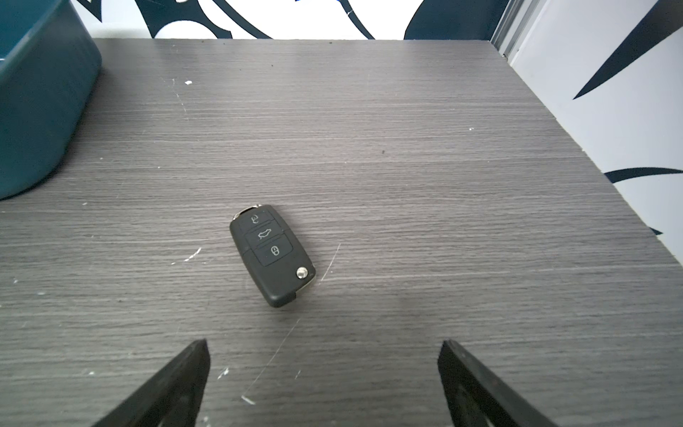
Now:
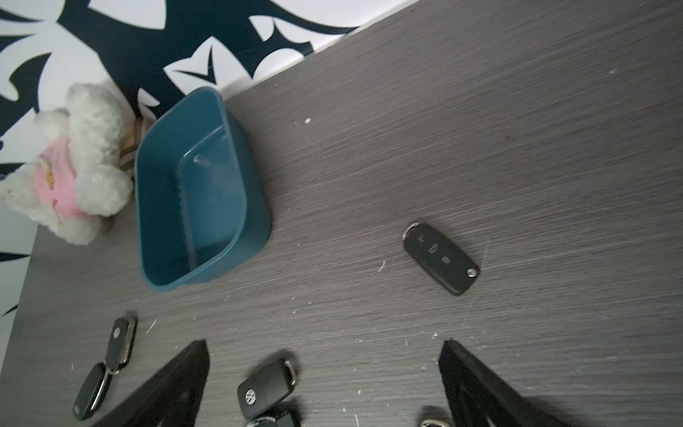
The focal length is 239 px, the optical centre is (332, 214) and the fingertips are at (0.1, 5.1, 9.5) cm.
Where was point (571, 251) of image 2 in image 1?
[422, 274]
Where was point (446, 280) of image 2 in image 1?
[265, 278]
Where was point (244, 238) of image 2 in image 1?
out of view
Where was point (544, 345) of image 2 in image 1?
[374, 402]
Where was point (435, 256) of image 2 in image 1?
[263, 243]
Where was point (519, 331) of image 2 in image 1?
[346, 376]
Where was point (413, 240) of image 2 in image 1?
[244, 219]
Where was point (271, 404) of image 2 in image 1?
out of view
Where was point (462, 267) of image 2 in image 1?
[292, 263]
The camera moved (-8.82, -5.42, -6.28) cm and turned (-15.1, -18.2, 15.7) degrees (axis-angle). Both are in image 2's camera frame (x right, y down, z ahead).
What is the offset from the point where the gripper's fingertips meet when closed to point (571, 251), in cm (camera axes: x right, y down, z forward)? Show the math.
Same point in image 1: (422, 274)
Lens distortion: small
Corrected for the turn = (422, 274) rotated by (15.1, 18.2, -15.7) degrees = (528, 173)
Shift in y = 173 - 251 = -78 px
Pixels from centre = 173 - 214 = -41 px
Depth = (focal length × move down - pixels from centre × move ahead) / shift = (239 × (-5.42) - (-41) × (-6.28)) / (-78) = (-1295.38 - 257.48) / (-78) = -1552.86 / (-78) = 19.9 cm
Right of the camera ≈ 20.0 cm
Down from the camera ≈ 2.9 cm
Offset = (right, down, depth) - fingertips = (20.0, 2.9, 19.9) - (0.1, 5.1, 9.5) = (19.9, -2.2, 10.4) cm
Would the fingertips close on that exact spot? no
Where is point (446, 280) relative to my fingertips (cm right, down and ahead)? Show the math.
Same point in image 1: (265, 278)
Lens distortion: small
Corrected for the turn = (265, 278) rotated by (15.1, 18.2, -15.7) degrees = (353, 217)
Shift in x = 353 - 446 = -93 px
Pixels from centre = 353 - 332 = 21 px
Depth = (focal length × move right - pixels from centre × move ahead) / shift = (239 × (-8.82) - 21 × (-6.28)) / (-93) = (-2107.98 - (-131.88)) / (-93) = -1976.1 / (-93) = 21.2 cm
Right of the camera ≈ 10.2 cm
Down from the camera ≈ 5.4 cm
Offset = (right, down, depth) - fingertips = (10.2, 5.4, 21.2) - (0.1, 5.1, 9.5) = (10.1, 0.3, 11.7) cm
Would the fingertips close on that exact spot? no
